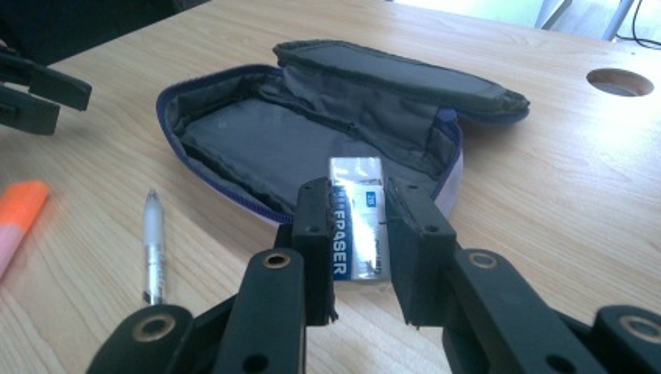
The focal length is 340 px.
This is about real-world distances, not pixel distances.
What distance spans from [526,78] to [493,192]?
0.527 feet

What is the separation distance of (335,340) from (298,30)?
387 millimetres

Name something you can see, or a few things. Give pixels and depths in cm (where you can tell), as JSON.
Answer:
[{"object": "wrapped eraser", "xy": [356, 226], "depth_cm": 9.1}, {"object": "grey pencil case", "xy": [258, 141], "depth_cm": 26.8}, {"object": "clear pen", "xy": [155, 243]}, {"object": "orange highlighter", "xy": [21, 211], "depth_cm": 22.7}]

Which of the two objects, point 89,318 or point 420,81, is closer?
point 89,318

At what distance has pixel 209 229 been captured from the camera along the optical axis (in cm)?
22.2

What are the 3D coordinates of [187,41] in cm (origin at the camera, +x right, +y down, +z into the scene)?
(-18.4, -18.9, 43.7)

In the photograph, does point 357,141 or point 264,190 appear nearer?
point 264,190

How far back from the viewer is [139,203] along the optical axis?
0.243 metres

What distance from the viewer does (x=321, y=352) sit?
0.165 metres

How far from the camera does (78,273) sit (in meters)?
0.206

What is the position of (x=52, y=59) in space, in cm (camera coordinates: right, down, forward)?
(-80.0, -36.5, 96.9)

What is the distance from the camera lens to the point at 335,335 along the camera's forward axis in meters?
0.170

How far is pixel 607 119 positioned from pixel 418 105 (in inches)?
6.46

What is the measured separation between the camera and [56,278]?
8.05 inches

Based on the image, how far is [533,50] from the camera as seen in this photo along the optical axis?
0.355 m

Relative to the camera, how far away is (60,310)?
0.190m

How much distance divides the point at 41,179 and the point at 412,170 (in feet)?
0.950

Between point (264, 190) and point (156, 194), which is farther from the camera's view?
point (156, 194)
